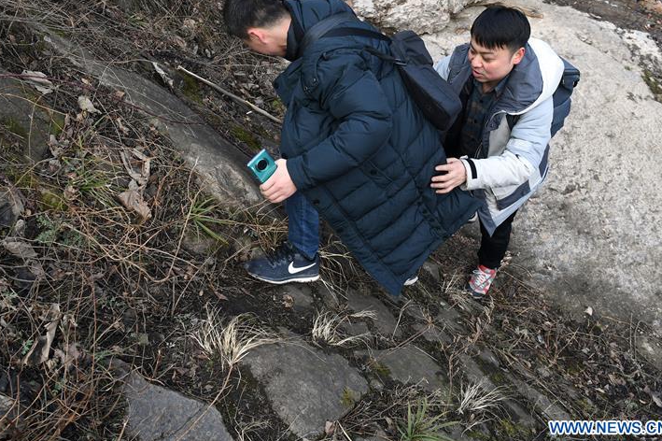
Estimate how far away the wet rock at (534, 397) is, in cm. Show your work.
Edges: (505, 374), (566, 419)
Real span ~ 40.6 cm
Span in the image = sqrt((566 - 505)**2 + (419 - 374)**2) = 76 px
Focal length ~ 530 px
Distance = focal length * real span / span in the image = 530 * 40.6 / 76 = 283.1 cm
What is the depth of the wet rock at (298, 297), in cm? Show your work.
Edges: (283, 297), (313, 297)
Real span ~ 15.6 cm
Span in the image = 313 - 283 = 30 px
Distance = focal length * real span / span in the image = 530 * 15.6 / 30 = 275.6 cm
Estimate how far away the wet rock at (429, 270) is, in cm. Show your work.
Edges: (432, 258), (432, 280)
Real span ~ 14.2 cm
Span in the image = 280 - 258 = 22 px
Distance = focal length * real span / span in the image = 530 * 14.2 / 22 = 342.1 cm
